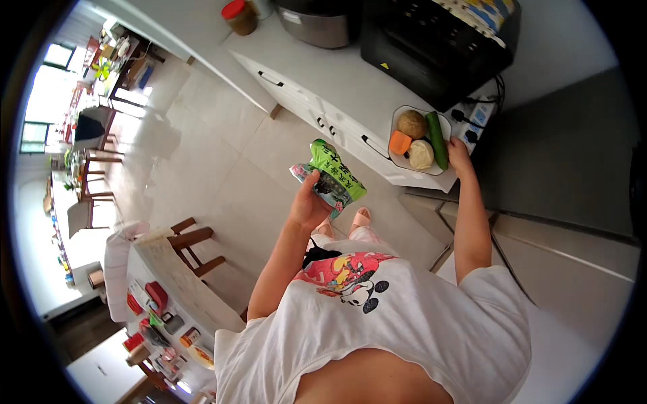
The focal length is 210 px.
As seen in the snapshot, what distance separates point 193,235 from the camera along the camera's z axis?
1.15 m

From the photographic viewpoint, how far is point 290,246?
364mm

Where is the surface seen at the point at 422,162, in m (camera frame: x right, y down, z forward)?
(0.219, -0.074, 0.459)

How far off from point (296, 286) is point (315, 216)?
0.15 meters

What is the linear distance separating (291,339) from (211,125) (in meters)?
1.59

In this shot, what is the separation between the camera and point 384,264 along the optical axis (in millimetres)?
295

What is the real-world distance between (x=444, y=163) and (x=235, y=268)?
153.1 cm

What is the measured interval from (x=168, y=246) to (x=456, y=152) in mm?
1373

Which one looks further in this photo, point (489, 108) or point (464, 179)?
point (489, 108)

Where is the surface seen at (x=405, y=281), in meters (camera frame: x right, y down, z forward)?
(0.097, 0.115, 0.242)

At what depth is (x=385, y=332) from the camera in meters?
0.18

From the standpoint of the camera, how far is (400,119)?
18.44 inches

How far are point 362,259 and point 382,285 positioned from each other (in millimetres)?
75

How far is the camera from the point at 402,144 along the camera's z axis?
468mm

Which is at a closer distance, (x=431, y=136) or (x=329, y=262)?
(x=329, y=262)

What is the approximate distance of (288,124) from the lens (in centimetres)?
132.7

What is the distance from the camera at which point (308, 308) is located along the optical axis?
0.23m

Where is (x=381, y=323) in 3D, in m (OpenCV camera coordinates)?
(0.056, 0.144, 0.193)

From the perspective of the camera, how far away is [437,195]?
30.96 inches

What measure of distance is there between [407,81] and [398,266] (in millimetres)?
470
